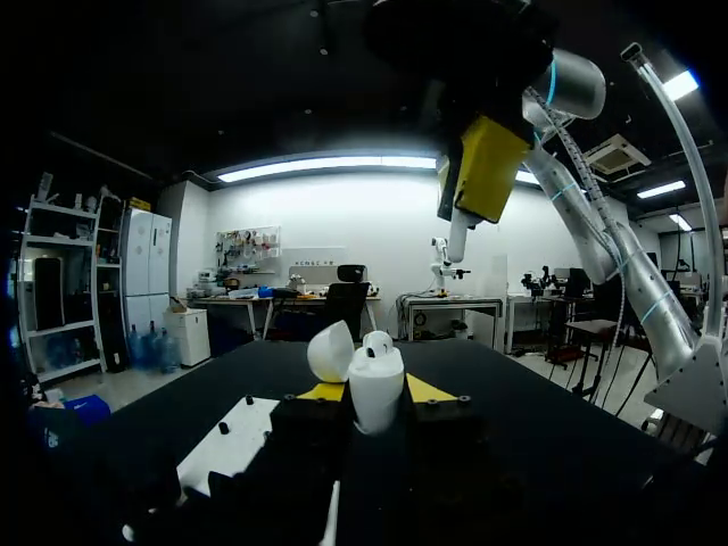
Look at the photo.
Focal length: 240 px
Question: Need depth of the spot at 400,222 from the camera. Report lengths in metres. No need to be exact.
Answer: 3.1 m

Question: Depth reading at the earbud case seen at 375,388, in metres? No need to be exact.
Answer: 0.1 m

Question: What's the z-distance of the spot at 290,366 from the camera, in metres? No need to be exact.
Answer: 0.5 m

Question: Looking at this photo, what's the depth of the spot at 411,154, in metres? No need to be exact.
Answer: 2.6 m

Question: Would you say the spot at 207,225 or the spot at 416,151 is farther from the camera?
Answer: the spot at 207,225

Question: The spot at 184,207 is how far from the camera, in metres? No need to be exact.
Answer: 2.5 m

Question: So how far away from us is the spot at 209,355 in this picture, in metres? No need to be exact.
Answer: 2.3 m

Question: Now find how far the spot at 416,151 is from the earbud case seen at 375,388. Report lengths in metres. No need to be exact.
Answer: 3.1 m

